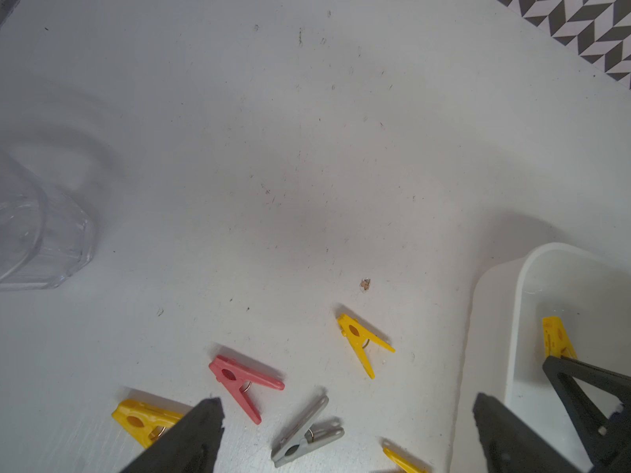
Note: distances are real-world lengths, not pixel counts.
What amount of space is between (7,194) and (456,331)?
324mm

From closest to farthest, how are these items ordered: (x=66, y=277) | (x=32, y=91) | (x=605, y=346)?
(x=66, y=277) → (x=32, y=91) → (x=605, y=346)

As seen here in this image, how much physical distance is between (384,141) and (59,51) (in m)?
0.287

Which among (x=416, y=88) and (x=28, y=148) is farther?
(x=416, y=88)

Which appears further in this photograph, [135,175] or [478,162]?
[478,162]

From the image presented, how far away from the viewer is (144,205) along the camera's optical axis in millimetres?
214

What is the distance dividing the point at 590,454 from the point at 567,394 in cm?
4.1

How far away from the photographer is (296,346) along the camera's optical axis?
0.221 meters

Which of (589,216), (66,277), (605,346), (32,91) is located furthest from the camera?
(589,216)

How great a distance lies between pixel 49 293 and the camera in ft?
0.625

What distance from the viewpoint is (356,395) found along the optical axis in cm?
22.4

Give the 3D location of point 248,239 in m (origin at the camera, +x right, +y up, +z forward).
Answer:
(-0.056, -0.003, 0.227)

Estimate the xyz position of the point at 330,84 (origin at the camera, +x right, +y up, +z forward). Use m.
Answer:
(0.016, 0.145, 0.272)

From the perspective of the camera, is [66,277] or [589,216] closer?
[66,277]

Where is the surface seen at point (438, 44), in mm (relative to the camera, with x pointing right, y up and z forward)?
(146, 214, 316)

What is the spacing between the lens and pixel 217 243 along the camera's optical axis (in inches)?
8.70

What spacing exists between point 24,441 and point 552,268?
1.460ft

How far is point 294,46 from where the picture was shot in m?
0.271

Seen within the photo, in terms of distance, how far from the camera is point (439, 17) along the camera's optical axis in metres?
0.324

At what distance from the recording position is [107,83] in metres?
0.225

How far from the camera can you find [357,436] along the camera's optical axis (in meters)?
0.219

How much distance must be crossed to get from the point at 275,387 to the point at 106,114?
24.6cm

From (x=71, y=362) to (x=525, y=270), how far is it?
0.350 metres
